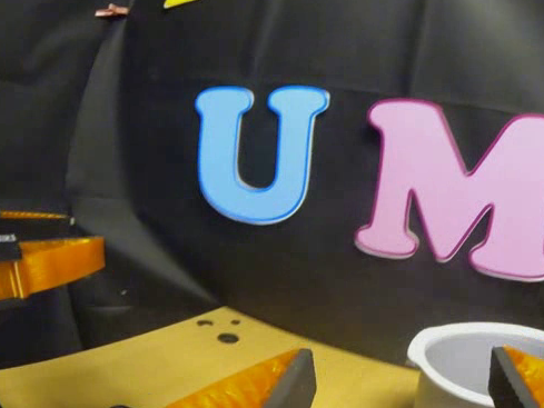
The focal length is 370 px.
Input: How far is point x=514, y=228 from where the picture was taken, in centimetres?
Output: approx. 44.2 cm
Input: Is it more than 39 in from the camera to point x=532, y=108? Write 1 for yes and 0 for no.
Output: 0
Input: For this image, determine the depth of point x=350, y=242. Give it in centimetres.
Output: approx. 62.0 cm
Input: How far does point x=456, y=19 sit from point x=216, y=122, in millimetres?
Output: approx. 507 mm
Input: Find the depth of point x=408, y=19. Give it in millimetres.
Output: approx. 481 mm
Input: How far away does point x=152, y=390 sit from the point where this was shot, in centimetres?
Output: approx. 56.6 cm
